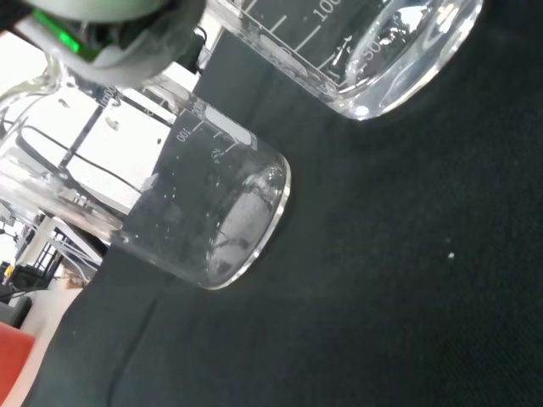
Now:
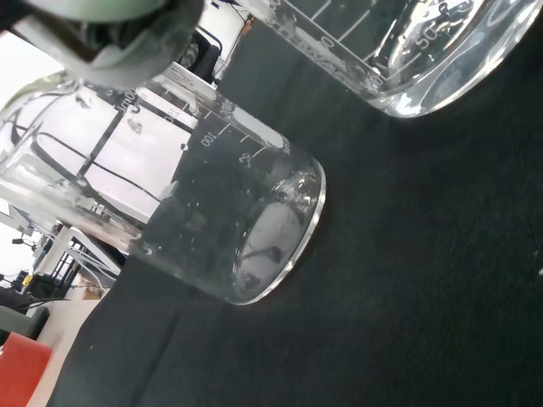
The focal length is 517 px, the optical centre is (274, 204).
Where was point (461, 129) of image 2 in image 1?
[402, 132]
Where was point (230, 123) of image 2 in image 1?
[203, 120]
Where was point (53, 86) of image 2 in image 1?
[37, 88]
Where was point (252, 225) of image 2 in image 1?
[225, 215]
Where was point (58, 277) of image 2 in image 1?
[41, 268]
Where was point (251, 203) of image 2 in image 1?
[224, 195]
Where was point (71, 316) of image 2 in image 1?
[54, 305]
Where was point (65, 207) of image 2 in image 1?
[48, 197]
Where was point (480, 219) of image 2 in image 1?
[410, 211]
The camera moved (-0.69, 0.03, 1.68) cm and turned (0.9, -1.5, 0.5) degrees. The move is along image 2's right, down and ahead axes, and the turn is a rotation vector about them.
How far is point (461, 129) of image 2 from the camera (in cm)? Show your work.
Match in image 1: (402, 132)
Lens distortion: small
Without the rotation = (402, 132) rotated by (-0.9, 1.5, -0.5) degrees = (416, 139)
Disparity in x = 416 - 461 = -45 px
Pixels from centre = 416 - 274 = 142 px
Depth = (focal length * move right - pixels from centre * move ahead) / disparity = (517 * (-0.69) - 142 * 1.68) / (-45) = (-356.73 - 238.56) / (-45) = -595.29 / (-45) = 13.2 cm
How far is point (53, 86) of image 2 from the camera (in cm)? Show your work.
Match in image 1: (37, 88)
Lens distortion: small
Without the rotation = (37, 88) rotated by (-0.9, 1.5, -0.5) degrees = (53, 100)
Disparity in y = 100 - 86 = 14 px
Pixels from centre = 100 - 204 = -104 px
Depth = (focal length * move down - pixels from centre * move ahead) / disparity = (517 * 0.03 - (-104) * 1.68) / 14 = (15.51 - (-174.72)) / 14 = 190.23 / 14 = 13.6 cm
